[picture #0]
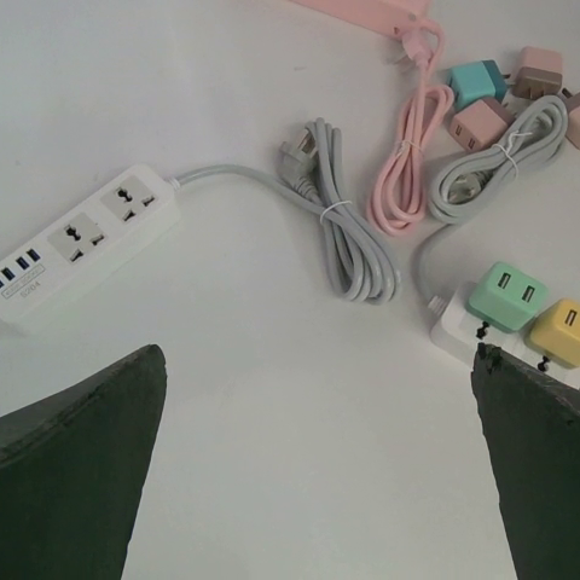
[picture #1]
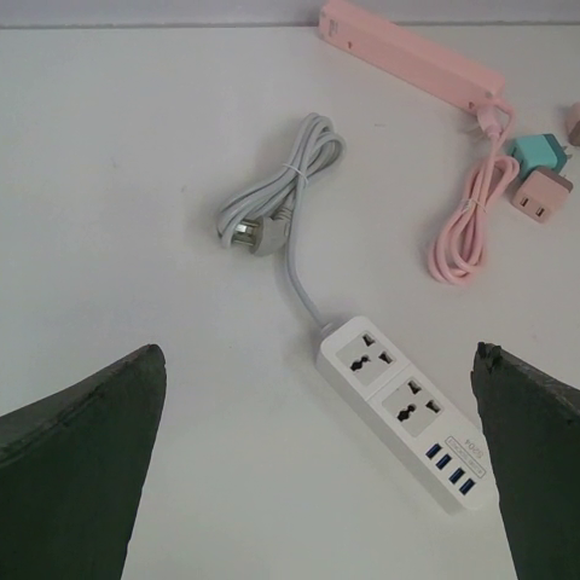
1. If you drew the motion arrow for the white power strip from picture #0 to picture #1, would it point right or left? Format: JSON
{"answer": "right"}
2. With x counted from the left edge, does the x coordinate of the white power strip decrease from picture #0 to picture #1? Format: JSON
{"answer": "no"}
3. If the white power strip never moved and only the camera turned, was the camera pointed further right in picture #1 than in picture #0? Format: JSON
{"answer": "no"}
